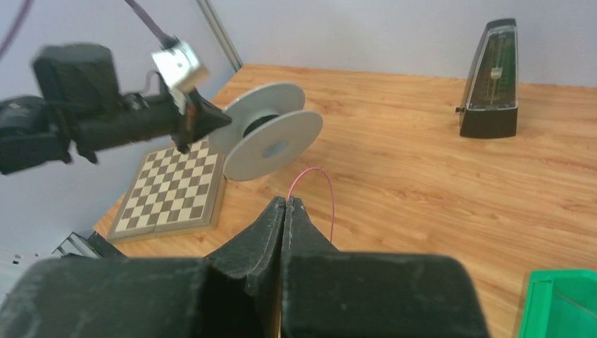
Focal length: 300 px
Quick check: width of the spool?
6.4 inches
Estimate the real-world distance between the spool at (x=272, y=130) and the glossy green plastic bin at (x=560, y=309).
17.2 inches
